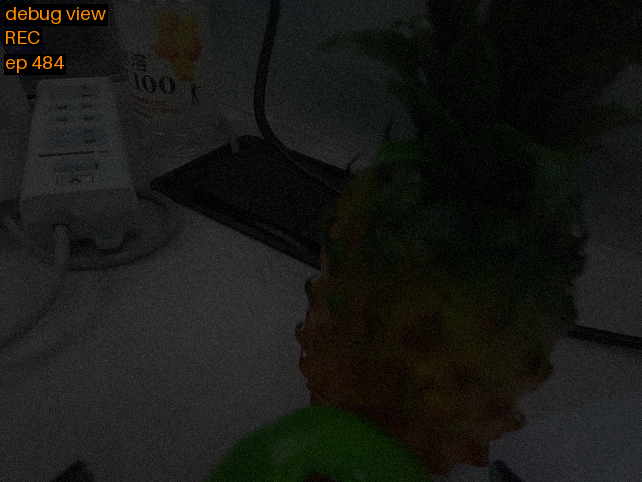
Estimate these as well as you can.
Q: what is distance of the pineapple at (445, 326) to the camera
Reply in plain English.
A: Roughly 0.147 m from the viewpoint.
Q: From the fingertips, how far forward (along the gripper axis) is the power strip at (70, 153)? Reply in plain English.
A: 0.226 m or so.
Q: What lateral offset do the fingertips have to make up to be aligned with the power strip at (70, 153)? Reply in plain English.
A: Estimate: 0.152 m left.
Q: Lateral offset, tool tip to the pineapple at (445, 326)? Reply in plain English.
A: 0.039 m right to line up with the pineapple at (445, 326).
